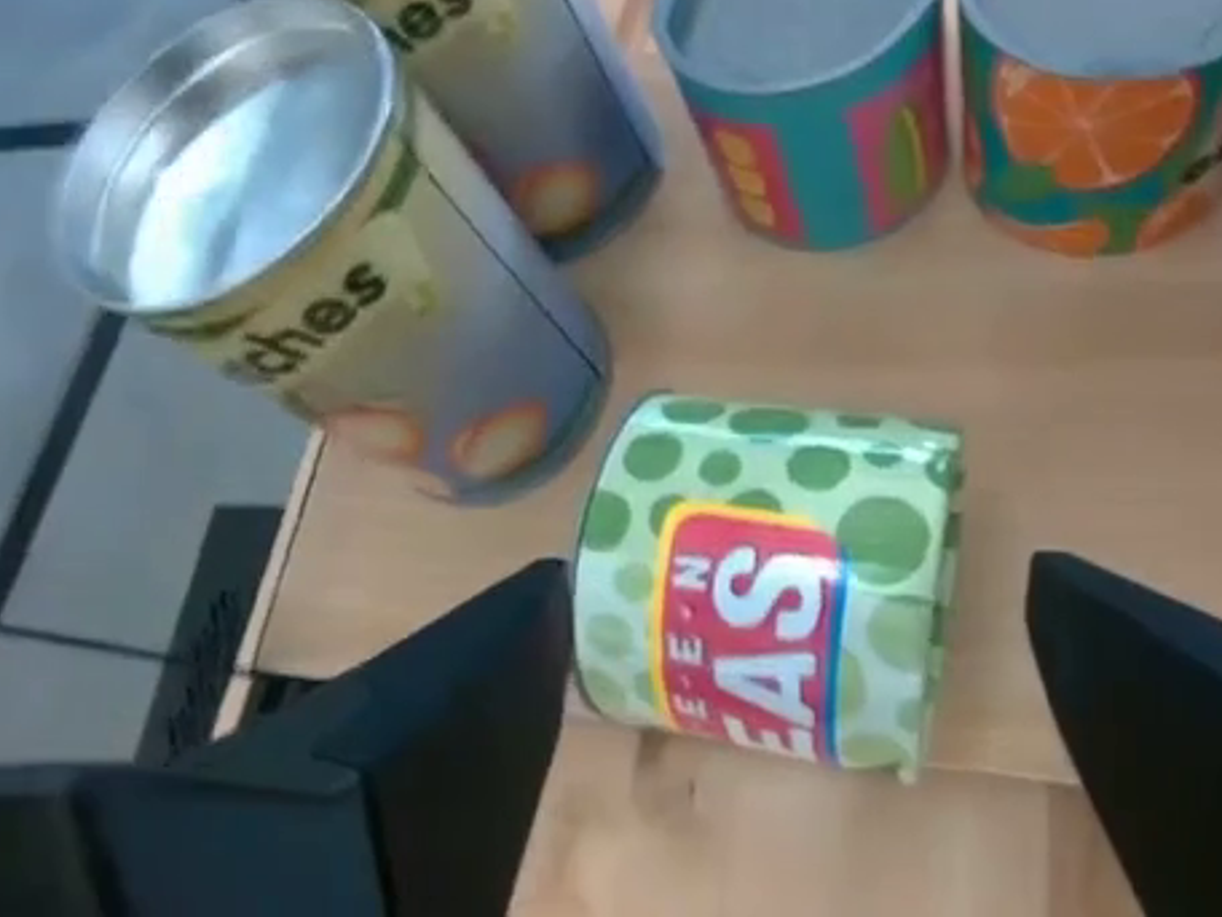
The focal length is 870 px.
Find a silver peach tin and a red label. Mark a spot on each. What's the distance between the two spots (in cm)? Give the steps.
Silver peach tin: pixel (317, 248), depth ~ 13.7 cm
Red label: pixel (770, 588), depth ~ 13.8 cm
Difference in the image plane ~ 9.0 cm
Depth difference = 13.8 - 13.7 = 0.1 cm
Distance = sqrt(difference in the image plane**2 + depth difference**2) = sqrt(9.0**2 + 0.1**2) = 9.0 cm
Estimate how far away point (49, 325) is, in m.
1.577
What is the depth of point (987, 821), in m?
0.181
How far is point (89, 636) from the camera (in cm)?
128.5
